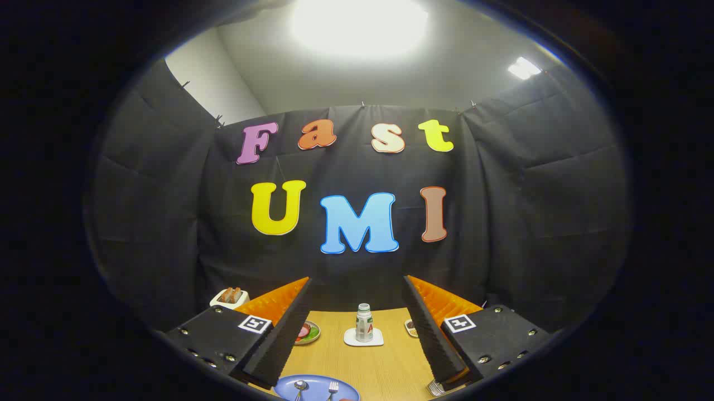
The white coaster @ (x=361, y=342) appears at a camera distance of 464 millimetres.
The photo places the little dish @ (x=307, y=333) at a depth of 497 millimetres.
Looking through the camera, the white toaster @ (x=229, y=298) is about 445 millimetres away.
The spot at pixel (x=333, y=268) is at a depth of 765 millimetres.
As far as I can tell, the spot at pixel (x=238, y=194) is 789 millimetres from the camera.
